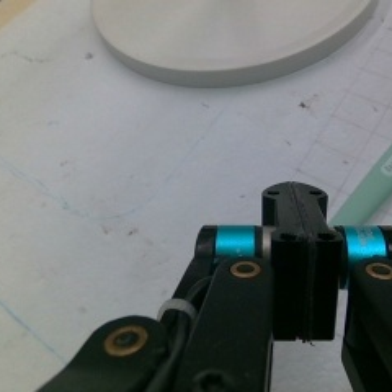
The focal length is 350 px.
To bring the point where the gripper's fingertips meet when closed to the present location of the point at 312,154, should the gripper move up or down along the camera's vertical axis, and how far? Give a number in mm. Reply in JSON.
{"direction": "up", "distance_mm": 28}

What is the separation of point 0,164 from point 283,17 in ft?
0.627

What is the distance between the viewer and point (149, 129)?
8.29 inches

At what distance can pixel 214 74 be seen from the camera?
20.6cm

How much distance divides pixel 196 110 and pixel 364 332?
167 millimetres

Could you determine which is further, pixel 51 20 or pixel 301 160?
pixel 51 20

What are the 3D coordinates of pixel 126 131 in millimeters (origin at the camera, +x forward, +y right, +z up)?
(214, -39, 38)

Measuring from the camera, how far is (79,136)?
222mm

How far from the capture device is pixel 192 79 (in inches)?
8.37

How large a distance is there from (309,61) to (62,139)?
0.153 metres

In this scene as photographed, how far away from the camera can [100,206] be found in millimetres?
194

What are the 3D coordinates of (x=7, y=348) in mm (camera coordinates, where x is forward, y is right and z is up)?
(171, -81, -67)

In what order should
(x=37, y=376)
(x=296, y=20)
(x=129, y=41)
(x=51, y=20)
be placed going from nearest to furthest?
(x=37, y=376), (x=296, y=20), (x=129, y=41), (x=51, y=20)

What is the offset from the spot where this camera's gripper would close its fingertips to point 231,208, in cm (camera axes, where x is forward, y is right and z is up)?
(6.4, -1.2, 0.0)

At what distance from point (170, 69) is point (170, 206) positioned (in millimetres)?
86

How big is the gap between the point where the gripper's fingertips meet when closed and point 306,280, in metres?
0.040

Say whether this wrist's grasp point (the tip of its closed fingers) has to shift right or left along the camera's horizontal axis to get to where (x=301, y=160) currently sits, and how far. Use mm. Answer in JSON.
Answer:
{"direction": "right", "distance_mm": 25}

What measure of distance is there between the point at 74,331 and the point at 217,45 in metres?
0.172

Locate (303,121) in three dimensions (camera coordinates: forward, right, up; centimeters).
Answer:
(18.6, 5.8, 4.1)

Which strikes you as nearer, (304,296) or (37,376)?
(304,296)

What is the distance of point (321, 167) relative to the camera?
0.171m

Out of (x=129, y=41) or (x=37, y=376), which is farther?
(x=129, y=41)

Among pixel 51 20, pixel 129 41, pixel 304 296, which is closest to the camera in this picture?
pixel 304 296

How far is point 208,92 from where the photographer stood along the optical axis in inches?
8.38

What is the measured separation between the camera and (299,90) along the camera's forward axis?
7.73 inches

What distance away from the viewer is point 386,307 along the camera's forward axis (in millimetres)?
54

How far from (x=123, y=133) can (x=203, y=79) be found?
0.056 m
